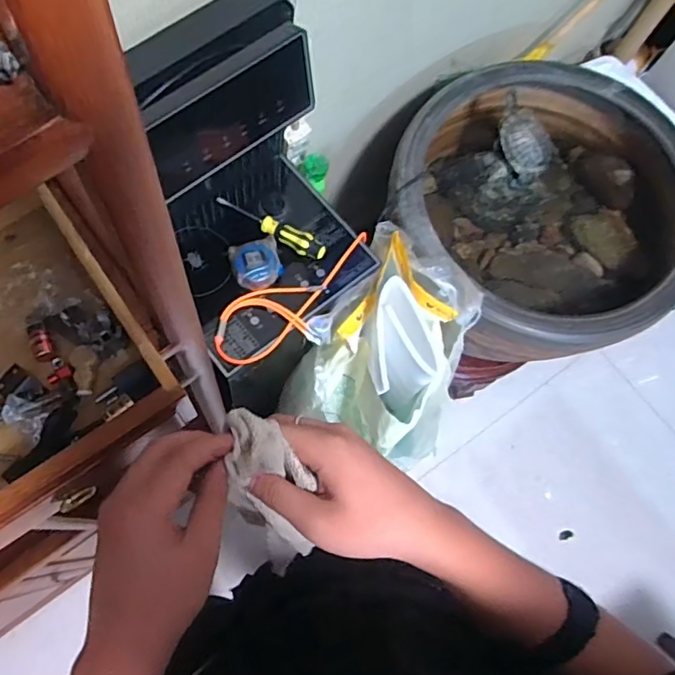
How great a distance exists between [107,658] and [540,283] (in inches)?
43.52

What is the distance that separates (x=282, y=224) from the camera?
88.9 cm

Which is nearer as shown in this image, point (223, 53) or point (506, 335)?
point (223, 53)

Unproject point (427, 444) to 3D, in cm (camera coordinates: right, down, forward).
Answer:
(15.6, 20.3, 97.1)

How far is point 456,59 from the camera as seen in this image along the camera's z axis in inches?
50.73

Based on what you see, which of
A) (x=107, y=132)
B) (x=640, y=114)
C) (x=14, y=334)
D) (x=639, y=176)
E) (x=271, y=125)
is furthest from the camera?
(x=639, y=176)

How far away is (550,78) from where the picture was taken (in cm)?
123.5

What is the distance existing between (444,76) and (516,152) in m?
0.28

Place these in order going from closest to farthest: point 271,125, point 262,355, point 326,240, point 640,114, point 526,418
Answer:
1. point 271,125
2. point 262,355
3. point 326,240
4. point 640,114
5. point 526,418

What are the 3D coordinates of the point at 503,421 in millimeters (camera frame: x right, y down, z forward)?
(466, 255, 1578)

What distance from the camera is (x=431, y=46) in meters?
1.17

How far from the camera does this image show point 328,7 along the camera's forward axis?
2.729ft

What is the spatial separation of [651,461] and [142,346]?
5.639ft

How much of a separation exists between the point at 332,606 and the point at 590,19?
1866 mm

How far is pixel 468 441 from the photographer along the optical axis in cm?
159.1

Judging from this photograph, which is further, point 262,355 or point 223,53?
point 262,355

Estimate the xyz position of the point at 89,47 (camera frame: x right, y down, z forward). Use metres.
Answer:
(-0.093, -0.105, 0.198)

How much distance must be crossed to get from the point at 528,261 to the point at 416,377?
43.7cm

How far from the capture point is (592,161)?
4.314ft

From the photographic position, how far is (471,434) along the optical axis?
5.210 feet

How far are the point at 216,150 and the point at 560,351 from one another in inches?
29.66

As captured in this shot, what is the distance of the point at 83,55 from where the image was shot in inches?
7.79

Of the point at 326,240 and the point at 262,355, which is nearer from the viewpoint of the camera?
the point at 262,355
